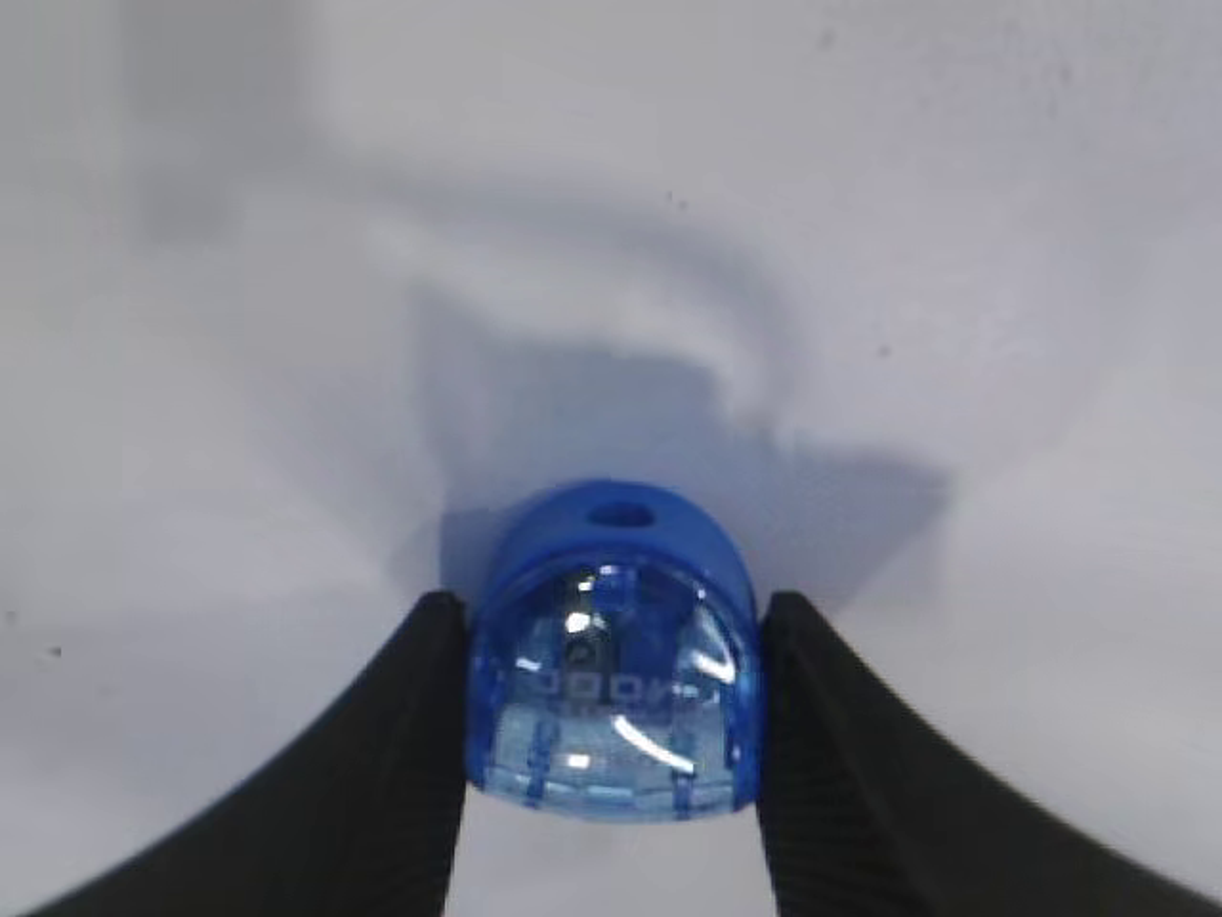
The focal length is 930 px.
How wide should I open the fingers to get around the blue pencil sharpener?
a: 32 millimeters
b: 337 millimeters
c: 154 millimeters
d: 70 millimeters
a
